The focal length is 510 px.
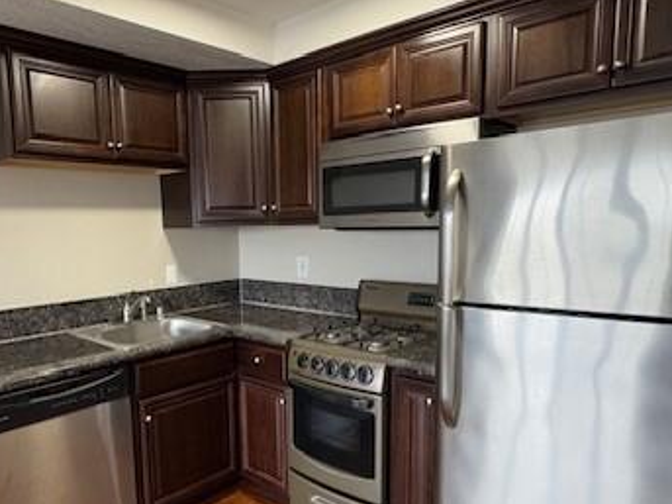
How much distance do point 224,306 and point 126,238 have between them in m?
0.75

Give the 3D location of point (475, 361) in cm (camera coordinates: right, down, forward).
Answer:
(41, 34, 161)

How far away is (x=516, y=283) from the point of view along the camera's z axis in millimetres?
1534

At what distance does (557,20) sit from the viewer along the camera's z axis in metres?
1.91

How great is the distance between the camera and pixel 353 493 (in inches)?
80.2

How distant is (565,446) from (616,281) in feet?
1.54

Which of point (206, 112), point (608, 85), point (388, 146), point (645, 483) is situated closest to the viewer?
point (645, 483)

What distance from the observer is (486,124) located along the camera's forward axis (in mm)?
2092

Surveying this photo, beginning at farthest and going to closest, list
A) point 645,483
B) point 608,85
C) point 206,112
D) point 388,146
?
point 206,112
point 388,146
point 608,85
point 645,483

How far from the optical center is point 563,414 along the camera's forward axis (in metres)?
1.47

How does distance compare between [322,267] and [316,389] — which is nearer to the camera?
[316,389]

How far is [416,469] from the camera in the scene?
6.32 feet

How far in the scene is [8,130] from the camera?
192 cm

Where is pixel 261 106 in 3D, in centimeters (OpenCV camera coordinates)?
(-41, -74, 270)

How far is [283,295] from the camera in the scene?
3091 millimetres

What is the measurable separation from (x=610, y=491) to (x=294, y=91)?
6.87 ft

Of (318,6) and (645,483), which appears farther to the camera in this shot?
(318,6)

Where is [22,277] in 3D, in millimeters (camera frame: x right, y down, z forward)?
(-1496, 125, 2229)

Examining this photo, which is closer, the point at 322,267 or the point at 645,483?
the point at 645,483

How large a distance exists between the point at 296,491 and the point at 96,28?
2139 mm

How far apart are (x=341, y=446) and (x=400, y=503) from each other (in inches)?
12.1

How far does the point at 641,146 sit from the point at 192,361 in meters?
1.84

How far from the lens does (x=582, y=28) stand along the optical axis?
1.87 meters
